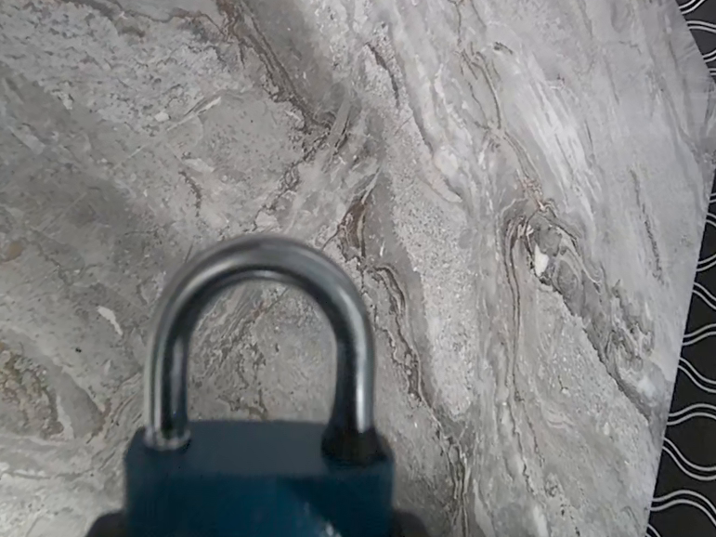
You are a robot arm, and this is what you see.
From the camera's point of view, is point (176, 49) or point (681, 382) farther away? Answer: point (681, 382)
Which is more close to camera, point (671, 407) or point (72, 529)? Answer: point (72, 529)
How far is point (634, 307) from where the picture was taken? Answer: 23.8 inches
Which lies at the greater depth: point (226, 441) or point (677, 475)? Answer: point (677, 475)
